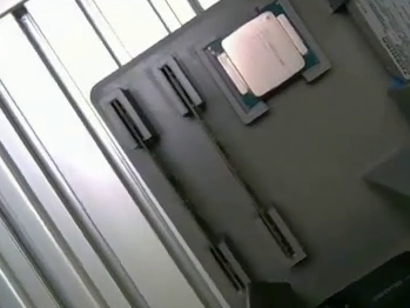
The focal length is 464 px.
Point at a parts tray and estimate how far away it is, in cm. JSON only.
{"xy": [328, 165], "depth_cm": 29.7}
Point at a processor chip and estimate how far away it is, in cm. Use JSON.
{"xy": [263, 59], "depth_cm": 28.4}
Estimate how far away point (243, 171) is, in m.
0.296
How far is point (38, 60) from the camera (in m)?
0.302
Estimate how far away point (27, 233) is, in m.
0.302
